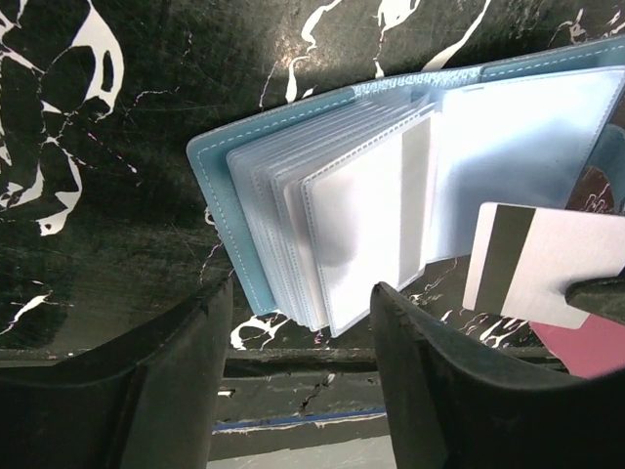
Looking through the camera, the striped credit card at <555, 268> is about 17.3 cm away.
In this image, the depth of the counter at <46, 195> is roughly 13.3 cm.
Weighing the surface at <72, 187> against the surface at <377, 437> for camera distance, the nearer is the surface at <72, 187>.
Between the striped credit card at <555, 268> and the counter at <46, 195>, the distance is 19.1 cm.
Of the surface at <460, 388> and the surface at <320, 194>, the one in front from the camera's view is the surface at <460, 388>.
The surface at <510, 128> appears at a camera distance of 14.6 cm.
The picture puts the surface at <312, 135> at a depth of 13.2 cm.
